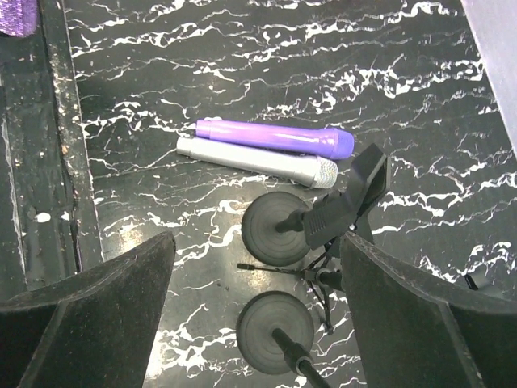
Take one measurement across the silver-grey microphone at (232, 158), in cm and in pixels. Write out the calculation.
Real size ≈ 23.3 cm
Edges: (176, 150), (337, 175)
Size in pixels = √((337 - 176)² + (175 - 150)²) = 163 px
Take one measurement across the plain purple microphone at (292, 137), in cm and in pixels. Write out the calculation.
Real size ≈ 23.1 cm
Edges: (197, 122), (353, 147)
Size in pixels = √((353 - 197)² + (147 - 122)²) = 158 px
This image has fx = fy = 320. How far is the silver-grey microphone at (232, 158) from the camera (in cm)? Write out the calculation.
Distance = focal length × real size / size in pixels = 320 × 23.3 / 163 = 45.7 cm
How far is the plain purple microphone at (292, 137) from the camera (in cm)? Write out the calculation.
Distance = focal length × real size / size in pixels = 320 × 23.1 / 158 = 46.8 cm
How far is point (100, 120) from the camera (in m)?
0.463
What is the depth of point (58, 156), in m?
0.450
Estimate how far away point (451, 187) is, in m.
0.530
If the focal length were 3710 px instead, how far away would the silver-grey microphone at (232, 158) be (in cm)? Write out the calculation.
Distance = focal length × real size / size in pixels = 3710 × 23.3 / 163 = 530.3 cm
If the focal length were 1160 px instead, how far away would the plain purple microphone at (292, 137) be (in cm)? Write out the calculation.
Distance = focal length × real size / size in pixels = 1160 × 23.1 / 158 = 169.6 cm
